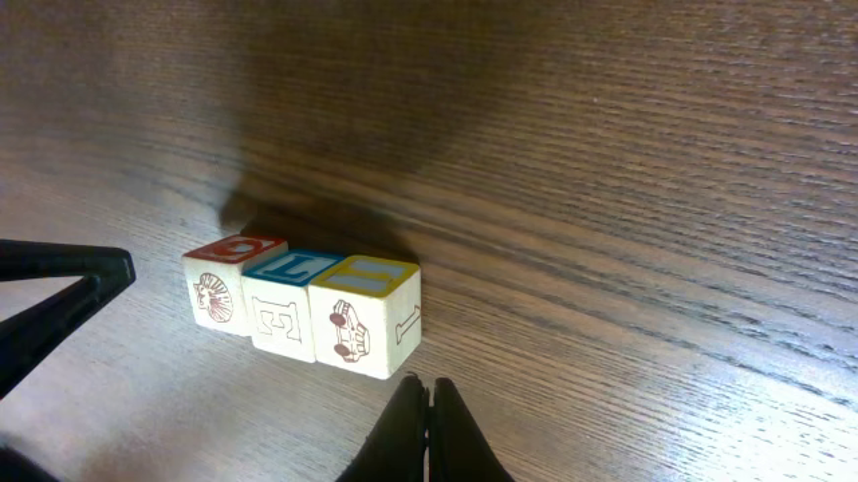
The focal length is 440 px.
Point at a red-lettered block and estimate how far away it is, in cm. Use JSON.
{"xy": [216, 263], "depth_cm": 16.2}
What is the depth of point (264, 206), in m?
0.184
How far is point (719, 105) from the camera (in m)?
0.110
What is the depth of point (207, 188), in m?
0.195
